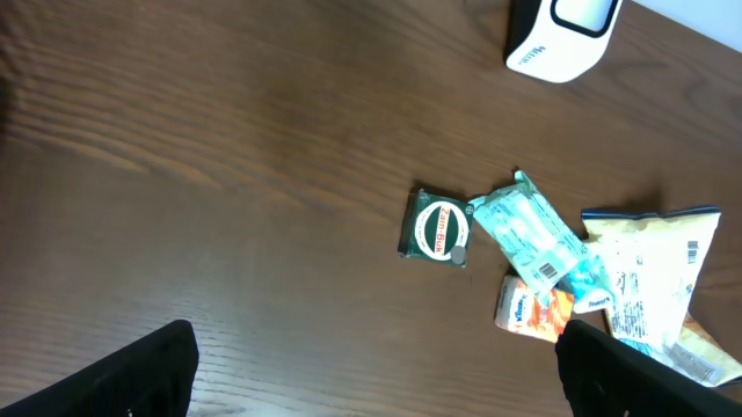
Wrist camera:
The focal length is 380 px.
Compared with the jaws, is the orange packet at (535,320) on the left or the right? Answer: Right
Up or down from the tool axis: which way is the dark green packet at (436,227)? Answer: Down
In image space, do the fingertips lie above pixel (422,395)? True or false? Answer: True
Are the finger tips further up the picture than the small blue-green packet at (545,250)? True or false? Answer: False
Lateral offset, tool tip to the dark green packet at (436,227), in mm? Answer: Right 59 mm
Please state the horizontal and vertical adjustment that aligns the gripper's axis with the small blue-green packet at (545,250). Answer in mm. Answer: Right 171 mm; down 129 mm
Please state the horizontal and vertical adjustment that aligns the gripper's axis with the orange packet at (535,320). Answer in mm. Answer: Right 164 mm; down 197 mm
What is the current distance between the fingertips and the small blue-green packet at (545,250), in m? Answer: 0.327 m
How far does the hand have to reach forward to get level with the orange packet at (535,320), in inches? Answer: 8.7 in
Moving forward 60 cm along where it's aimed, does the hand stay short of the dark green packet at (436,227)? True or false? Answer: False
